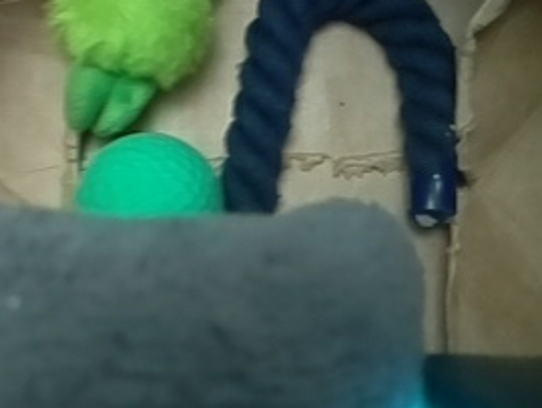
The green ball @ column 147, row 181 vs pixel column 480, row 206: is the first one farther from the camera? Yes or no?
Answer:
No.
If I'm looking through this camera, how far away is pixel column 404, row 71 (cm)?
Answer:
Around 20.7 centimetres.
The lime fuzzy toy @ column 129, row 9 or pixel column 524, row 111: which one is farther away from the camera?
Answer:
Pixel column 524, row 111.
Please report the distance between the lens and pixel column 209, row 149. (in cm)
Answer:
Around 20.6 centimetres.
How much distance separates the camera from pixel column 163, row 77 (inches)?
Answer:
Around 7.2 inches.
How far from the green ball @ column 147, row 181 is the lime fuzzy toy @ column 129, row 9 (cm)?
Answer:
Around 4.6 centimetres.
